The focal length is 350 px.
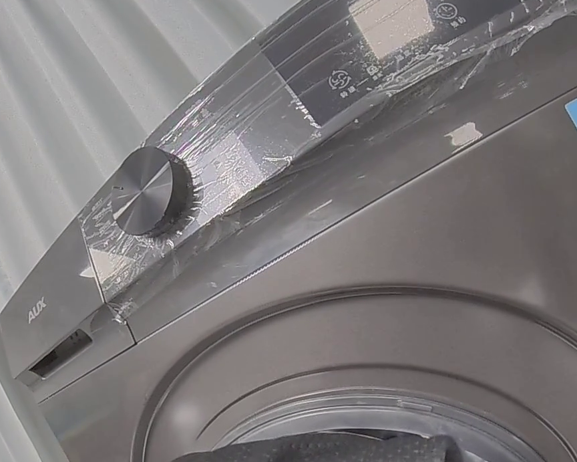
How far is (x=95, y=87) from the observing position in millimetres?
921

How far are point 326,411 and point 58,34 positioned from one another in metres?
1.323

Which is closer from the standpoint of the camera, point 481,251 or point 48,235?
point 481,251

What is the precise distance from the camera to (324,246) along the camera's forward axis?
0.653ft

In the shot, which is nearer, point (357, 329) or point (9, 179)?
point (357, 329)

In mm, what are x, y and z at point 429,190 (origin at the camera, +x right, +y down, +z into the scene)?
(72, -22, 185)

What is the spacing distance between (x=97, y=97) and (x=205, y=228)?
95.0 cm

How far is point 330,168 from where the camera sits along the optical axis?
19.5 cm

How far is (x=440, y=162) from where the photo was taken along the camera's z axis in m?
0.182

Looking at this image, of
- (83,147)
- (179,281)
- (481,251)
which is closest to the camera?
(481,251)

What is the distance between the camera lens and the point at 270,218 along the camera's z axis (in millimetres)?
205

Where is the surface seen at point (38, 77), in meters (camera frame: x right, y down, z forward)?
(-0.784, -0.580, 0.981)

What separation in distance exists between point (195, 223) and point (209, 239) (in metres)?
0.013

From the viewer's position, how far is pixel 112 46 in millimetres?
913

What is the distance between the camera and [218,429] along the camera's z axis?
0.236 m

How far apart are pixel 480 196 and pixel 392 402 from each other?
0.402 feet

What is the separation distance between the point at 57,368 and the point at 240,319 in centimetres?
22.0

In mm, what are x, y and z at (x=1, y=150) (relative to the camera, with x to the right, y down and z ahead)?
(-1016, -373, 1029)

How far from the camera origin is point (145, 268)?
0.734ft

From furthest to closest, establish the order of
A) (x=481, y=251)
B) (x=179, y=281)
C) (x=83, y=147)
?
(x=83, y=147), (x=179, y=281), (x=481, y=251)

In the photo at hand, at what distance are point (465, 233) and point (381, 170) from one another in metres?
0.052

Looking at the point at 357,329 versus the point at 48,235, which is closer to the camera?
the point at 357,329

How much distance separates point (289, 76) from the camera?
0.202 meters
